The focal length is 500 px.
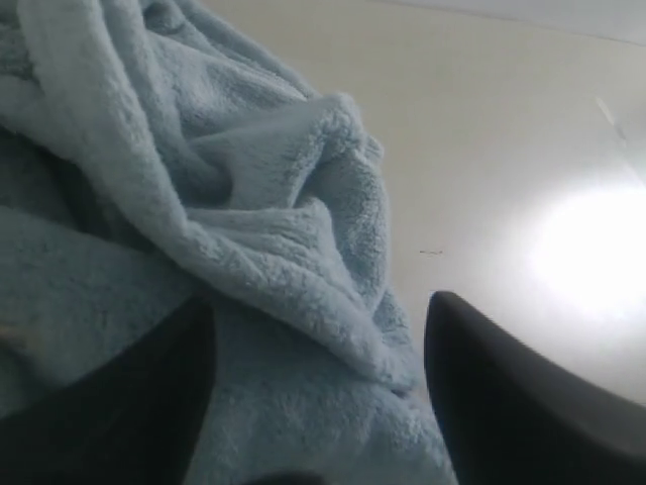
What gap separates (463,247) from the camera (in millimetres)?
335

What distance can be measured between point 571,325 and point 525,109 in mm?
232

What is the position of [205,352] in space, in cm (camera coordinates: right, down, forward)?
(-2.5, 2.8, 10.8)

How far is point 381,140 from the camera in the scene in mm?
346

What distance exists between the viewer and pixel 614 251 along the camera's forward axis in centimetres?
44.9

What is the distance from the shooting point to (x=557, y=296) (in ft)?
1.198

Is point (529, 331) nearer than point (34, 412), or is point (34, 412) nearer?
point (34, 412)

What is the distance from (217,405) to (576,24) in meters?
0.767

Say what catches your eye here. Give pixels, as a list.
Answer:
- towel [252,202]

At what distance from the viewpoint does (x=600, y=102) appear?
24.48 inches

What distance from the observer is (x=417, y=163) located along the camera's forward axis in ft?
1.165

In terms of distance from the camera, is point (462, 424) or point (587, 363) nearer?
point (462, 424)

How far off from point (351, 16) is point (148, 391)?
1.261ft

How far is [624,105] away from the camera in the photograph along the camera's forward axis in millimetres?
669

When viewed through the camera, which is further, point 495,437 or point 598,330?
point 598,330

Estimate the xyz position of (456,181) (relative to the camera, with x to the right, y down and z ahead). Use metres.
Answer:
(0.100, -0.029, 0.370)

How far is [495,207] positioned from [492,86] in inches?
6.33

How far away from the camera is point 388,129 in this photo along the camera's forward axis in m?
0.356
